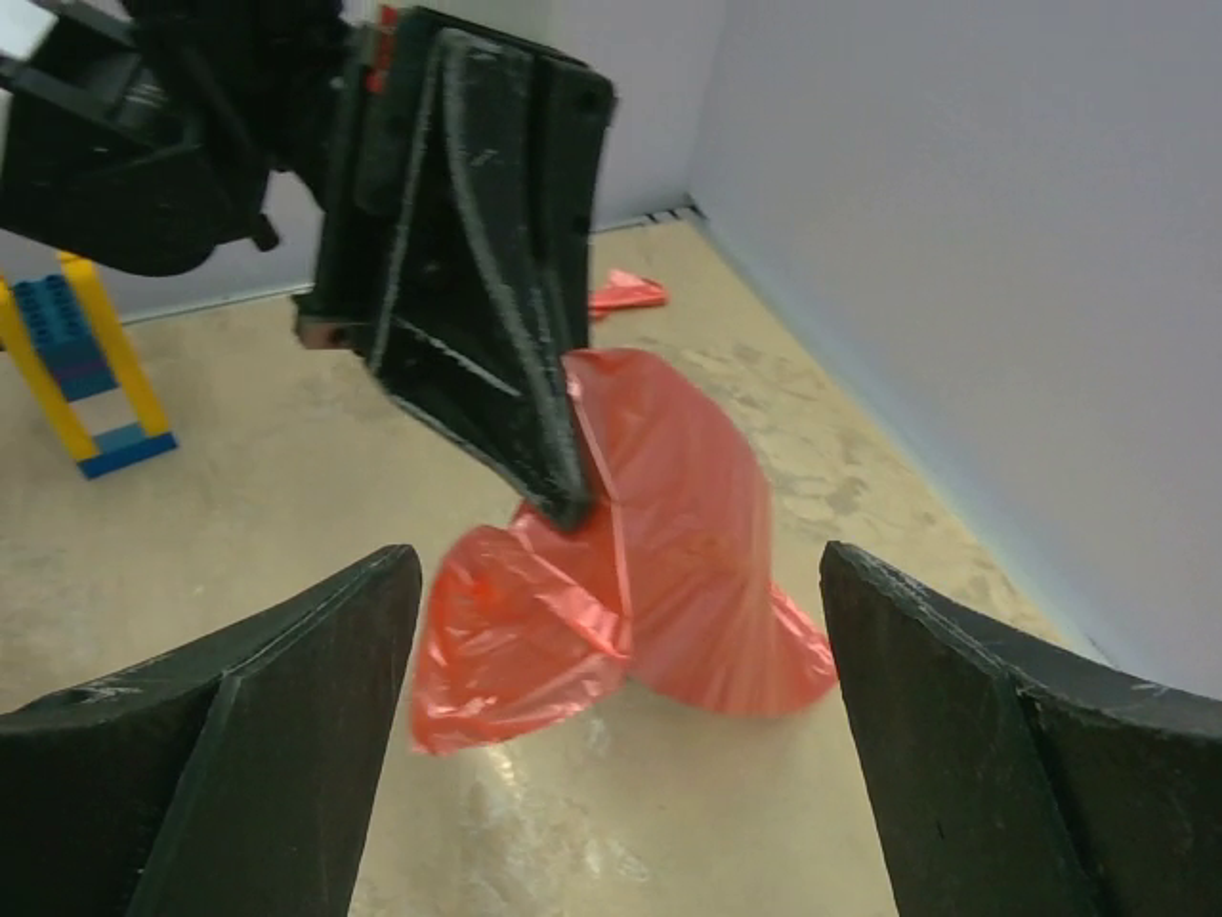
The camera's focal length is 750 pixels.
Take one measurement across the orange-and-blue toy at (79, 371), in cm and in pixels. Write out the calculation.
True span ≈ 14.2 cm
Opposite edges: (36, 281), (126, 467)
Span in the image = √((126 − 36)² + (467 − 281)²) = 207 px
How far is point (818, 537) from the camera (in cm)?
60.1
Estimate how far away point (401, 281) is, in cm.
20.8
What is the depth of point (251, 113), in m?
0.243
